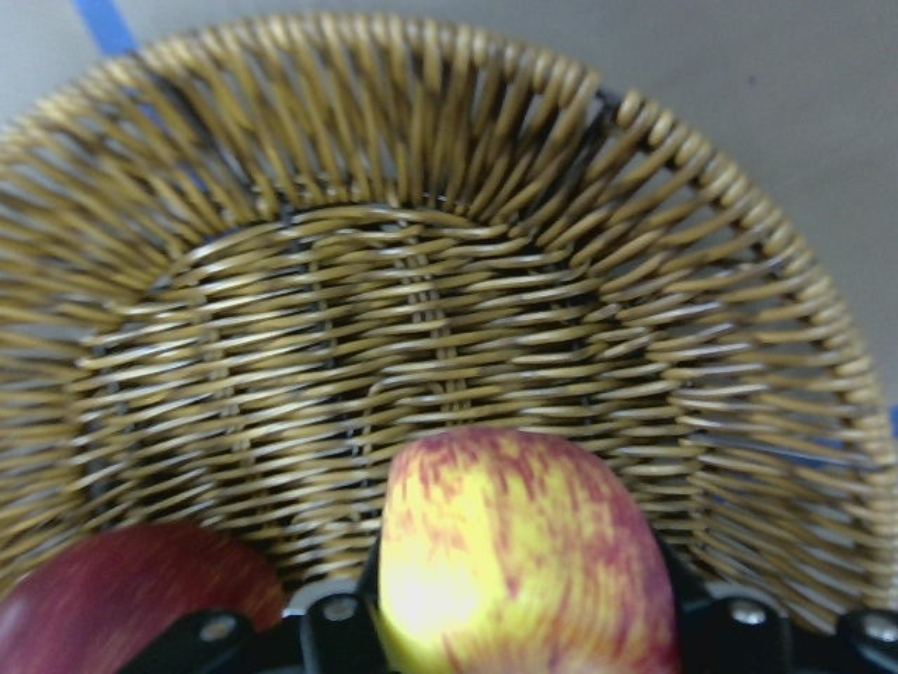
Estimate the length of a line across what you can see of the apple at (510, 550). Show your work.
Actual span ≈ 5.1 cm
Edge pixels: (380, 550), (660, 550)
Span in the image = 660 - 380 = 280 px
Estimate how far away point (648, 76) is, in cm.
17.2
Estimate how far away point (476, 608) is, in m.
0.104
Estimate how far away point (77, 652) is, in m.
0.148
